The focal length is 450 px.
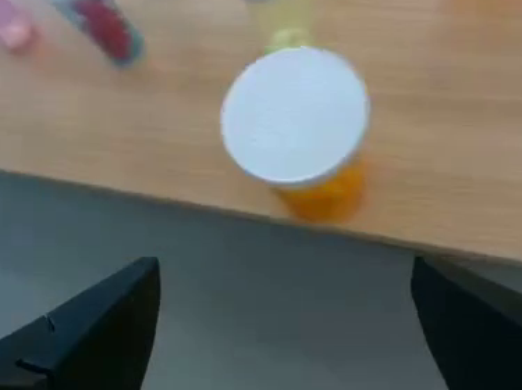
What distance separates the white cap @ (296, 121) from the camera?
13.4 cm
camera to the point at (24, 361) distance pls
6.0 cm
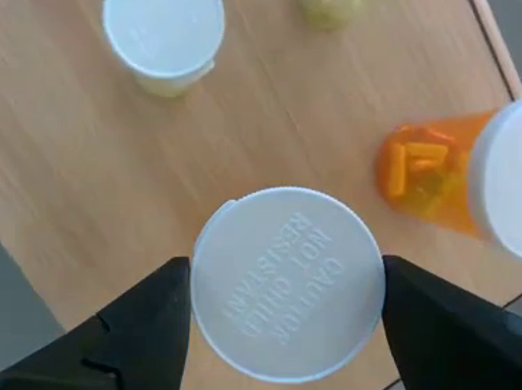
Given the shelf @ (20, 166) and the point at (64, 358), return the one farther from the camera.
the shelf @ (20, 166)
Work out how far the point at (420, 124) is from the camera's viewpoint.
17.5 cm
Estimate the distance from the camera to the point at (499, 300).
19.3 cm
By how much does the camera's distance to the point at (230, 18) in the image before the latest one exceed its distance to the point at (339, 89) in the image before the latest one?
10.1 cm
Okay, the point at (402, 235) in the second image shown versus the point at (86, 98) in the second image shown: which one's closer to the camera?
the point at (86, 98) in the second image shown
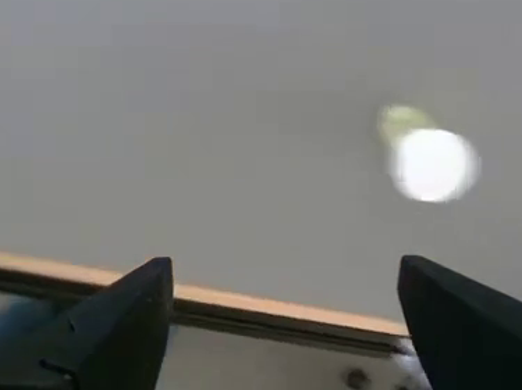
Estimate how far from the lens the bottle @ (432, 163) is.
16.2 cm
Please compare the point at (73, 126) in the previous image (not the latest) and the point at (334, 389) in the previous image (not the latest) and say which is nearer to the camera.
the point at (73, 126) in the previous image (not the latest)
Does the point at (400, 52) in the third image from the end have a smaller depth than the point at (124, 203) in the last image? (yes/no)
yes
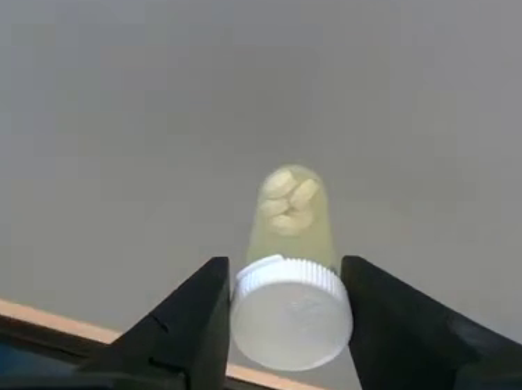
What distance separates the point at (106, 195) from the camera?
17.9 cm
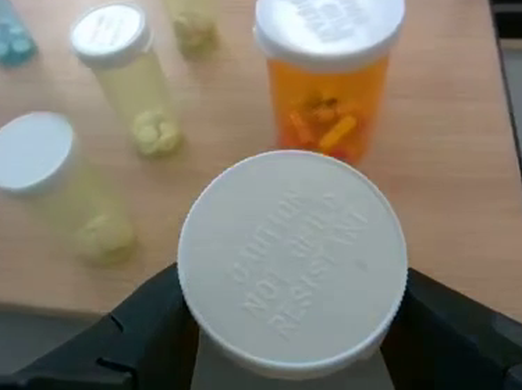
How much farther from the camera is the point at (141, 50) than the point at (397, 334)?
5.6 cm
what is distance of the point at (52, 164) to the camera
11.9 cm
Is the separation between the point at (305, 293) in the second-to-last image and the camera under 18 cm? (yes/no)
yes
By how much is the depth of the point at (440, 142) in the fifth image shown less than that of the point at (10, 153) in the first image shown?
5.8 cm
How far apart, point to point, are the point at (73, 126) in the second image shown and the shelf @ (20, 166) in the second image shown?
2.2 cm
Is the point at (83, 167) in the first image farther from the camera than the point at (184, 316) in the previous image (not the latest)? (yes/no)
yes
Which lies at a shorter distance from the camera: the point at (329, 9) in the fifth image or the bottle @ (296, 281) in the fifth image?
the bottle @ (296, 281) in the fifth image
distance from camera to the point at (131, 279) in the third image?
9.2 cm
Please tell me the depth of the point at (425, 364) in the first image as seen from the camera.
20.7 cm
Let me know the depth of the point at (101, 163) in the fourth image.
17.3 cm
